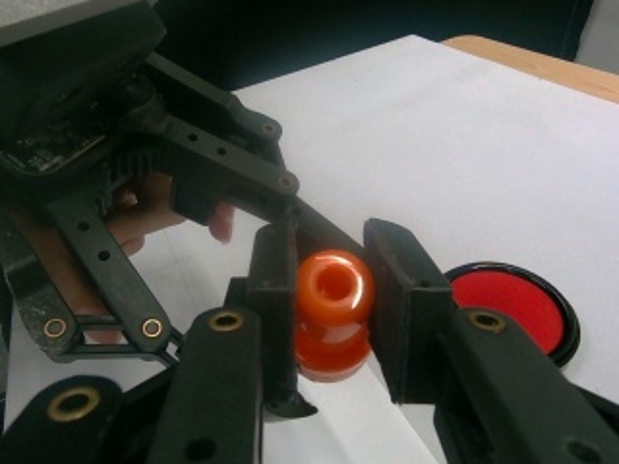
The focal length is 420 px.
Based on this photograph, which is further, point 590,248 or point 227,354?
point 590,248

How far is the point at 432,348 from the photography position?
75 millimetres

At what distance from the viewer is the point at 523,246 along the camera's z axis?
255mm

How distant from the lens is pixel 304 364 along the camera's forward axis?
94 millimetres

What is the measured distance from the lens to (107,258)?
110 mm

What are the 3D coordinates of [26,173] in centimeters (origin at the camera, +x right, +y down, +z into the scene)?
(-7.4, -1.5, 10.6)

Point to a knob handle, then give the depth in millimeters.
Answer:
[329, 285], 92 millimeters

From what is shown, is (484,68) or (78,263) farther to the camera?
(484,68)

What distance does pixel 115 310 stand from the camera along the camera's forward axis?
10.7cm

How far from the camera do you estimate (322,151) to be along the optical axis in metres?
0.363

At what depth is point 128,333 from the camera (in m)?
0.106

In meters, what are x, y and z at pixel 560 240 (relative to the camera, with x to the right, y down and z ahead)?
(0.149, 0.005, 0.256)

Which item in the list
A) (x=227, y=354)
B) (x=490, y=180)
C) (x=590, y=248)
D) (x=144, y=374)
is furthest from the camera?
(x=490, y=180)

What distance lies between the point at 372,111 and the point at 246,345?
0.377 m

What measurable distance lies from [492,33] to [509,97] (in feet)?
2.325

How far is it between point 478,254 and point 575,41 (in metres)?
1.583

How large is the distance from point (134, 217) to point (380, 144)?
247 millimetres

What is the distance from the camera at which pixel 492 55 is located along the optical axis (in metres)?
0.518
